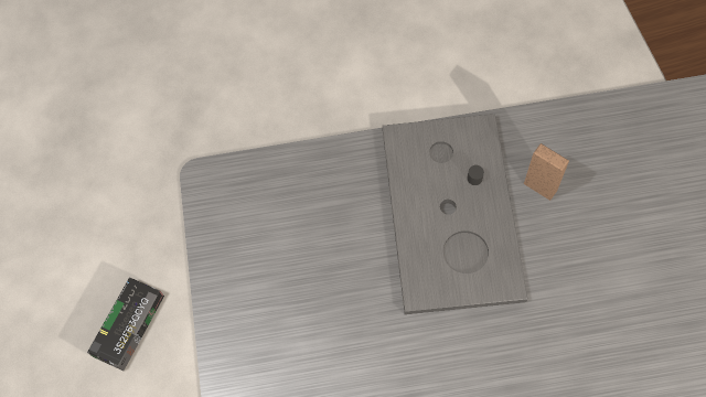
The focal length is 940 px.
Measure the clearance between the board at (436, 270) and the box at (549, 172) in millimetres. ~14 mm.
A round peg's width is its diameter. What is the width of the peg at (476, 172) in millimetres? ~12 mm.
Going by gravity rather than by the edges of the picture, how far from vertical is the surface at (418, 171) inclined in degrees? ~90°.
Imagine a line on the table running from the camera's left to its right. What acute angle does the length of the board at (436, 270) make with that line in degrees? ~85°.
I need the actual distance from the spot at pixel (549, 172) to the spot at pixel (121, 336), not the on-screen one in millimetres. ~336 mm.
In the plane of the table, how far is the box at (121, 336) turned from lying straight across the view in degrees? ~66°.
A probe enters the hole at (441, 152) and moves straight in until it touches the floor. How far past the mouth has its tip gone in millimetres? ~4 mm.
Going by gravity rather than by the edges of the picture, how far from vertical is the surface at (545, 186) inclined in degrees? ~0°.
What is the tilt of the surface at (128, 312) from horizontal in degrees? ~0°.
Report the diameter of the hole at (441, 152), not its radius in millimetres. ~19 mm.
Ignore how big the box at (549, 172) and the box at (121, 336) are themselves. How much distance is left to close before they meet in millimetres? ~290 mm.
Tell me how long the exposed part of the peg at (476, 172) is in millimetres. ~12 mm.
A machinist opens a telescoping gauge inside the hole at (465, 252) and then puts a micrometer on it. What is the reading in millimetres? ~34 mm.
